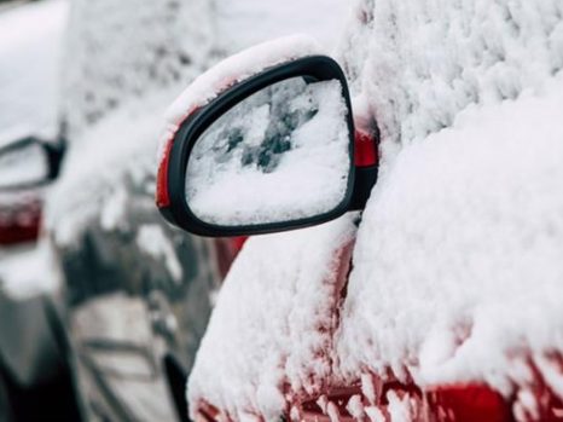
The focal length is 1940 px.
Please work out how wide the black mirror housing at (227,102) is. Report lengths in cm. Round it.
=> 21
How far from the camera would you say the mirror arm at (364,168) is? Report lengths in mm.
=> 2042
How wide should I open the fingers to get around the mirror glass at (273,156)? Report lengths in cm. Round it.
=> 20
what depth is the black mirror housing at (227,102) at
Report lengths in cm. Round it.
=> 203
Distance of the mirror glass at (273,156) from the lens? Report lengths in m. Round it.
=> 2.06
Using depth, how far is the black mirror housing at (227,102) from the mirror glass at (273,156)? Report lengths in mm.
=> 81
